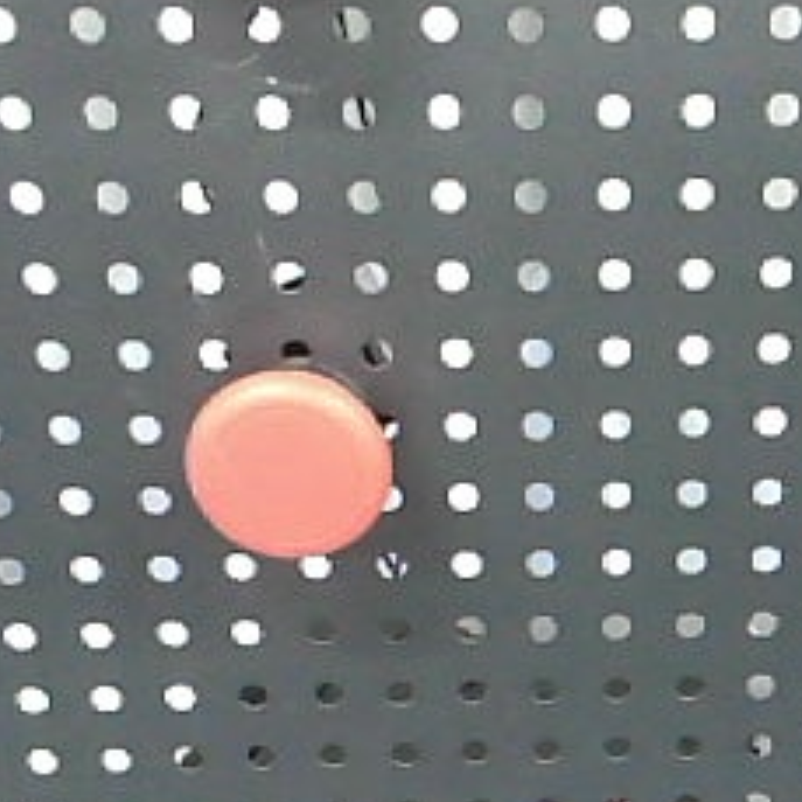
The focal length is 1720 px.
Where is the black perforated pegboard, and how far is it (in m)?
(793, 572), 0.366 m
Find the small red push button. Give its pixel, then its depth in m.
(285, 464), 0.326 m
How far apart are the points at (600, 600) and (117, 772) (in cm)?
11.5
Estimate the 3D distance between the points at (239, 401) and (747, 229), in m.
0.102
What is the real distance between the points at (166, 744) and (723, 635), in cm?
12.5
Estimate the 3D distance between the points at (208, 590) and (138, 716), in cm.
3.6
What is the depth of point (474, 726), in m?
0.381
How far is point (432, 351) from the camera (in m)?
0.342
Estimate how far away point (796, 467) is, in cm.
35.4
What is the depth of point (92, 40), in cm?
31.5
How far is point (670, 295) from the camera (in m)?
0.338
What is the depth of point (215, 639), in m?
0.368
